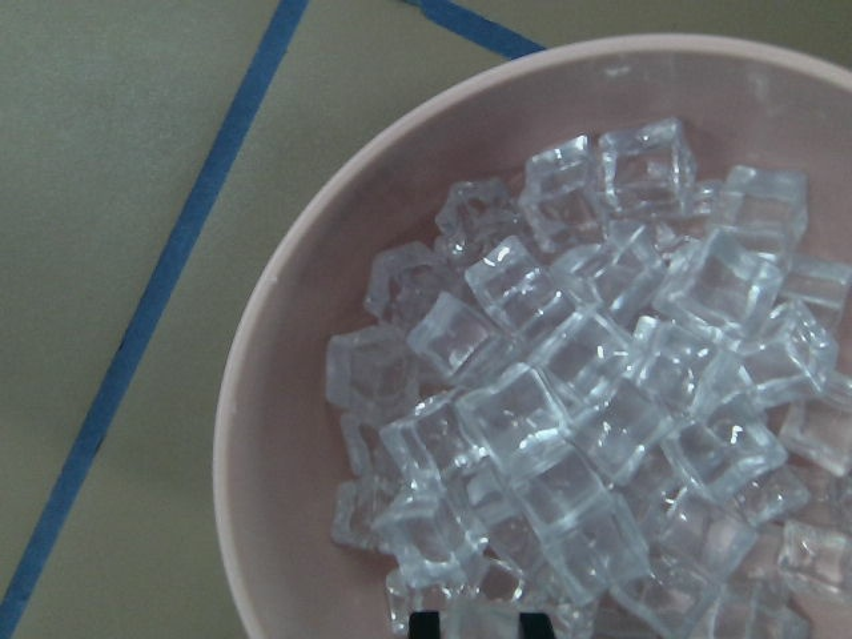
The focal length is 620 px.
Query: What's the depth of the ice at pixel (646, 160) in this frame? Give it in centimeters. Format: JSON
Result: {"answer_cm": 18}
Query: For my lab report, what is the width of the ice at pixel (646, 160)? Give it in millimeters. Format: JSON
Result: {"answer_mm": 26}
